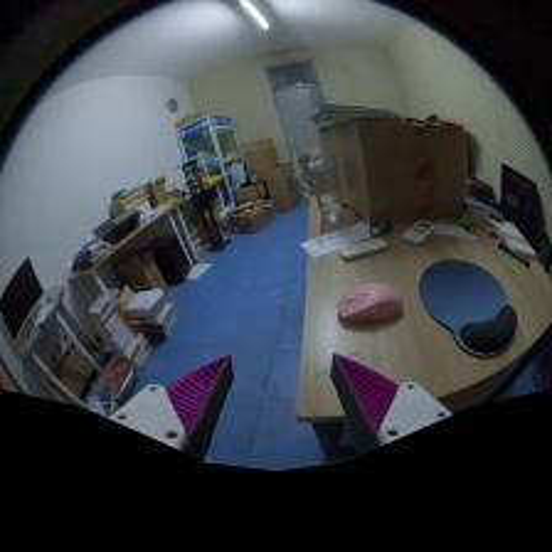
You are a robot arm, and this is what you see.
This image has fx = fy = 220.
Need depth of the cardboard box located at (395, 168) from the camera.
Estimated at 0.47 m.
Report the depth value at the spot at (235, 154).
The spot at (235, 154) sits about 3.33 m away.
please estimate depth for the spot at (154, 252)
Somewhere near 1.92 m.
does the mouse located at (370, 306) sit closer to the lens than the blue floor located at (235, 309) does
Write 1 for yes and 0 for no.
1
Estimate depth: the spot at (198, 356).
Its depth is about 1.25 m.
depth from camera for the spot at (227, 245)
Around 2.62 m.
